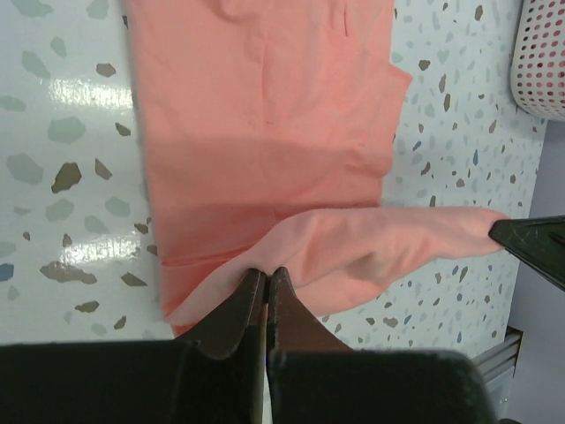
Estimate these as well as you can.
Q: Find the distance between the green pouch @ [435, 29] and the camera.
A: Not in frame
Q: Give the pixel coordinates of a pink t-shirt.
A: [265, 132]
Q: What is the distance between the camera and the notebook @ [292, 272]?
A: No notebook in this image
